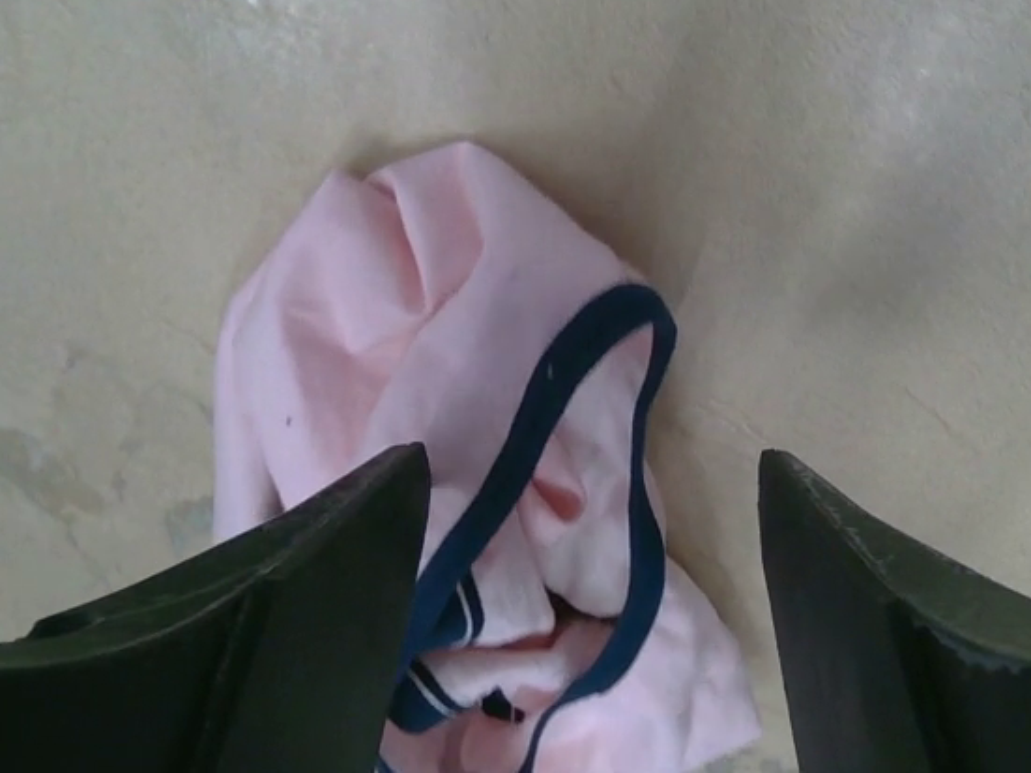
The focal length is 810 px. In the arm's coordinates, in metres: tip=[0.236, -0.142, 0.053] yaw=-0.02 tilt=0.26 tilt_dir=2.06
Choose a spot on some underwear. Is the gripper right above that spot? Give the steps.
Underwear: at (425, 315)
Where the gripper would land: (609, 389)
Error right in the image ~ -0.035 m
Error up in the image ~ 0.016 m
Image right, in the arm's axes = (cos(yaw), sin(yaw)) = (cos(-0.02), sin(-0.02)) = (1.000, -0.020)
Image up, in the arm's axes = (-sin(yaw), cos(yaw)) = (0.020, 1.000)
Move = error right * image right + error up * image up = -0.035 * (1.000, -0.020) + 0.016 * (0.020, 1.000) = (-0.035, 0.017) m
Goal = tip + move = (0.236, -0.142) + (-0.035, 0.017) = (0.201, -0.125) m
Distance to move = sqrt((-0.035)**2 + 0.017**2) = 0.039 m
Lined up (within 0.02 m)? 0.039 >= 0.02, so no
